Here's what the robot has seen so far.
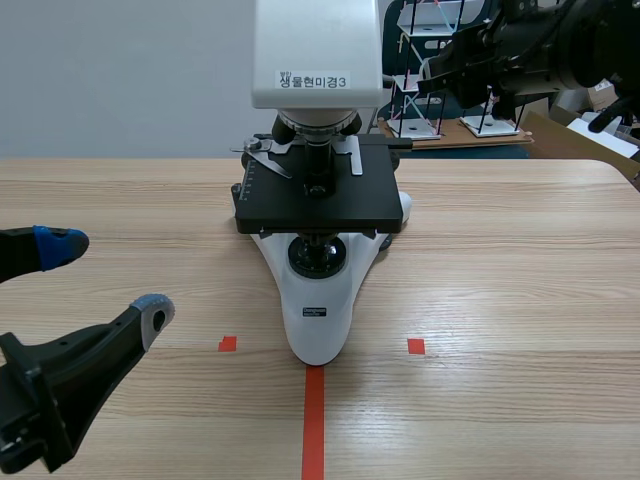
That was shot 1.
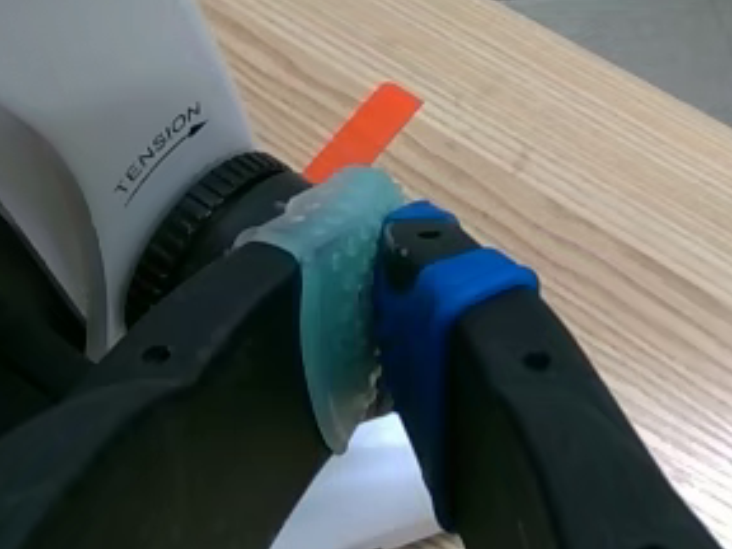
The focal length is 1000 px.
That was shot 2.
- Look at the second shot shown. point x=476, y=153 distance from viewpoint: 41.2 centimetres.
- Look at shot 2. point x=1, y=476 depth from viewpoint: 7.7 centimetres.
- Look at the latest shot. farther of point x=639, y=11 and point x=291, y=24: Point x=639, y=11.
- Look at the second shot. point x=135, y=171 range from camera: 20.4 centimetres.
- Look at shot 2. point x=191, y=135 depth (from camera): 21.2 centimetres.
